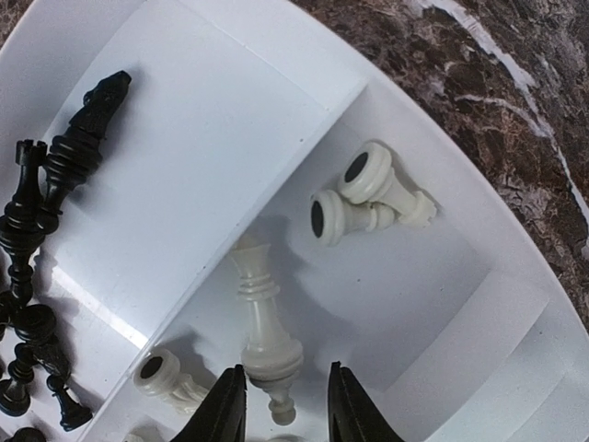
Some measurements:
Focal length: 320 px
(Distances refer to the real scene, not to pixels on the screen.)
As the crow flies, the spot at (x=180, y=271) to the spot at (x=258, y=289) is 2.6 cm.
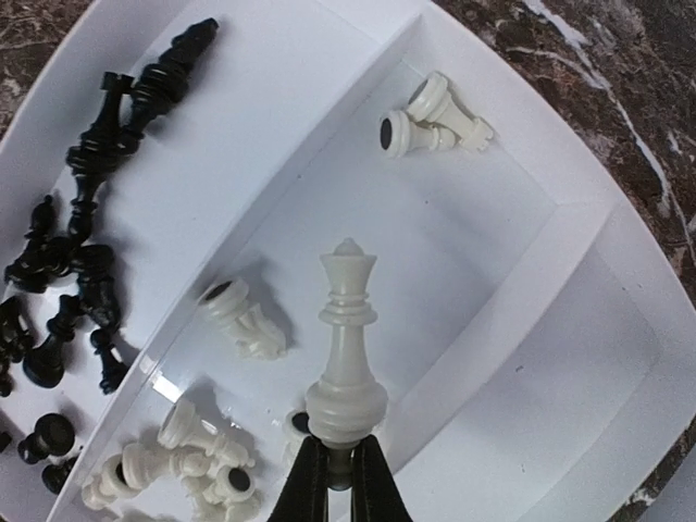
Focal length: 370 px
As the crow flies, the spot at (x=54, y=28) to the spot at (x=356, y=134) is 14.5 cm.
